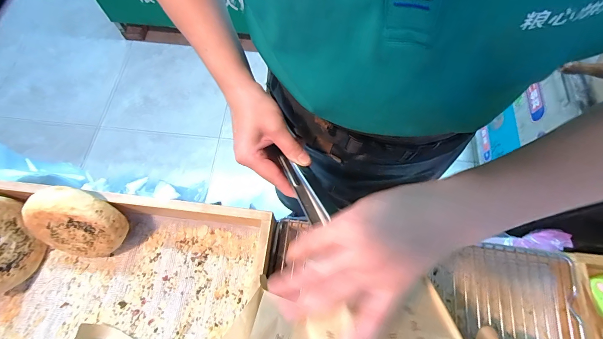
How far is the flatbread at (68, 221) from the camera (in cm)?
39.1
